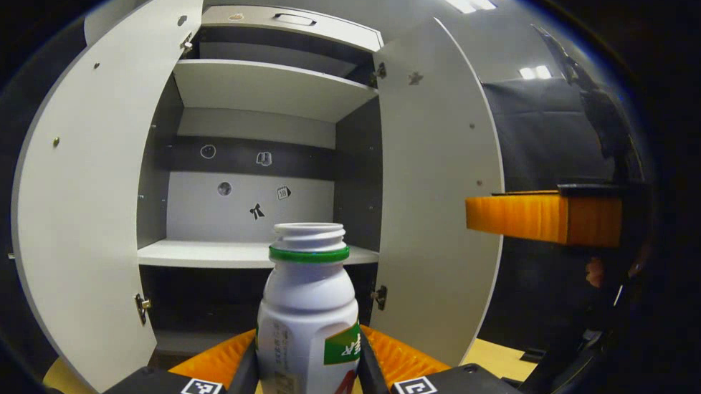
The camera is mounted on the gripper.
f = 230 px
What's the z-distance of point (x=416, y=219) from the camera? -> Somewhere near 398 millimeters.
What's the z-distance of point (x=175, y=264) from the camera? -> Somewhere near 276 millimeters.
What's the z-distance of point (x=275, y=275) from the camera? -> Somewhere near 94 millimeters.
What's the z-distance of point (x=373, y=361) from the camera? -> Somewhere near 89 millimeters.
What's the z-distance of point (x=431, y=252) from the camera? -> Somewhere near 356 millimeters.
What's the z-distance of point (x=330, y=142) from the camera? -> Somewhere near 743 millimeters.
